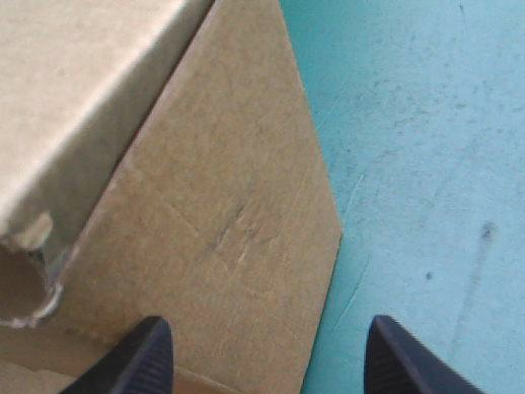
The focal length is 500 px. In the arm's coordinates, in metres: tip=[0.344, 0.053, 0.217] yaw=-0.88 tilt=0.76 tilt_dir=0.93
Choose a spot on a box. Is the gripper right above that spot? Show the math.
Box: at (211, 233)
Going straight down, the gripper lands at: (321, 385)
Gap right in the picture ≈ -0.015 m
Gap up in the picture ≈ 0.032 m
Picture right, in the arm's axes = (cos(yaw), sin(yaw)) = (cos(-0.88), sin(-0.88)) = (0.637, -0.771)
Picture up, in the arm's axes = (-sin(yaw), cos(yaw)) = (0.771, 0.637)
Move = gap right × picture right + gap up × picture up = -0.015 × (0.637, -0.771) + 0.032 × (0.771, 0.637) = (0.015, 0.032) m
New position = tip + move = (0.344, 0.053) + (0.015, 0.032) = (0.359, 0.085) m
Distance to move = √(0.015² + 0.032²) = 0.035 m
Lined up (within 0.02 m)? 0.035 ≥ 0.02, so no
